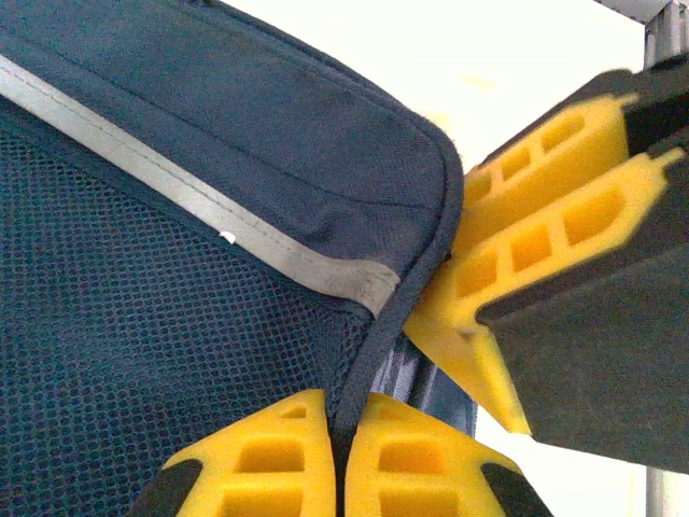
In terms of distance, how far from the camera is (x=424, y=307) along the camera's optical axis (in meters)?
0.091

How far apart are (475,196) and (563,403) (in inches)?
2.03

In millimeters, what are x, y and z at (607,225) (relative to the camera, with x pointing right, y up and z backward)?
(43, 6, -67)

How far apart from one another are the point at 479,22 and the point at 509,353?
40.8 centimetres

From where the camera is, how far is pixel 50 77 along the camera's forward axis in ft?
0.524

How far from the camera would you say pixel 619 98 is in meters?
0.086

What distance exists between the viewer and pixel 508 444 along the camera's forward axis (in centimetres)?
23.2

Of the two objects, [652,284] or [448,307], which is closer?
[652,284]

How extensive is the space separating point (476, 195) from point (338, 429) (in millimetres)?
66

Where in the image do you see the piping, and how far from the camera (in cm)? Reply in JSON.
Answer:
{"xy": [425, 275], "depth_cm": 9.1}

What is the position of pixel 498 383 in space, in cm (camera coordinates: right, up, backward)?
(3.1, -2.3, -8.0)

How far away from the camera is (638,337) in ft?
0.209

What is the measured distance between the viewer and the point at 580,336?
6.7 cm

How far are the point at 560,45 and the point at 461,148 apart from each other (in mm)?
193

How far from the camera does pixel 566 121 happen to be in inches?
3.71

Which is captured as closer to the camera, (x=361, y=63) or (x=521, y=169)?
(x=521, y=169)

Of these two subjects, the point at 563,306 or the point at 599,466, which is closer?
the point at 563,306

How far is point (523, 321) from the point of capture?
0.065 metres
